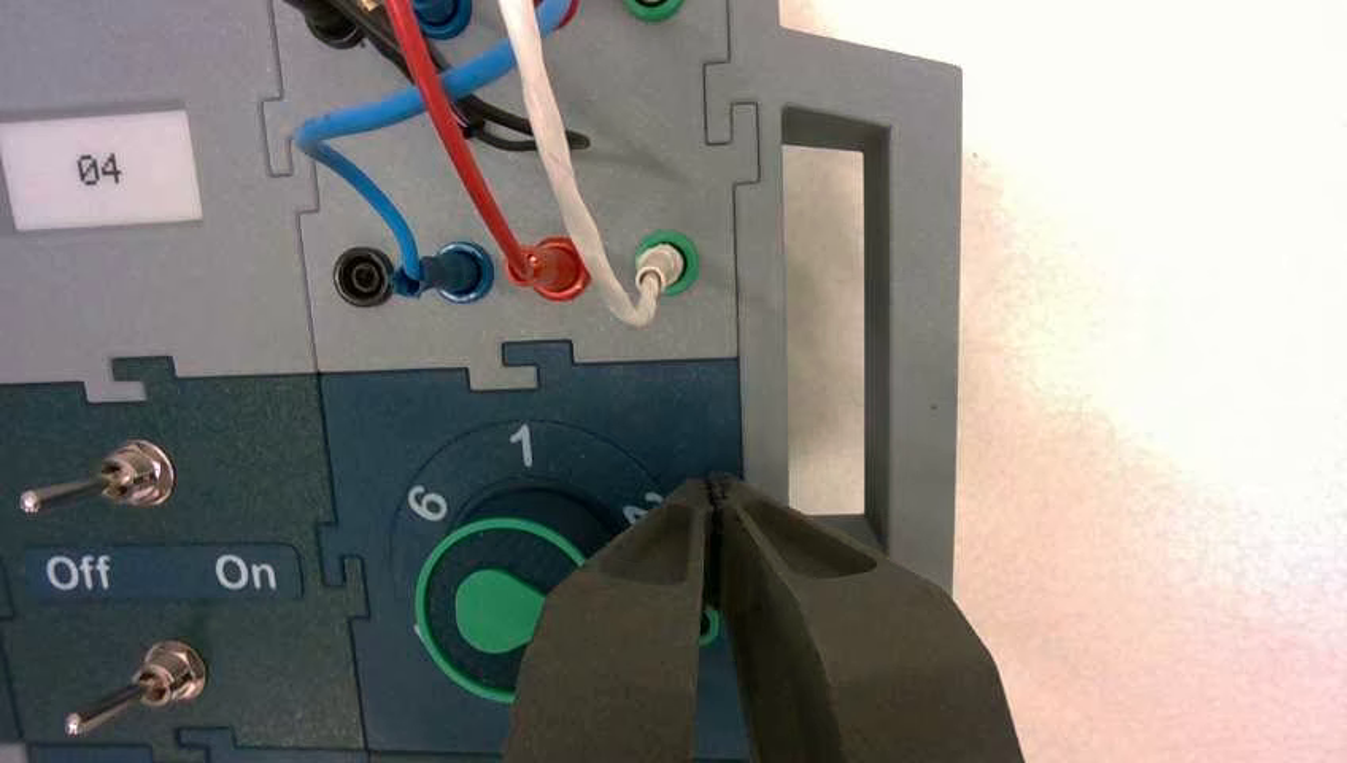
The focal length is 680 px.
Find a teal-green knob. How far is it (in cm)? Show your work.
Location: (499, 608)
Edges: (443, 671), (556, 487)
Apparent span = sqrt((556 - 443)**2 + (671 - 487)**2) = 216 px
True span ~ 4.5 cm
Depth = focal length * true span / apparent span = 680 * 4.5 / 216 = 14.2 cm
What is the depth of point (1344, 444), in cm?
22.5
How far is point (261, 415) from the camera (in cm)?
16.1
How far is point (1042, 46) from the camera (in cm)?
21.4
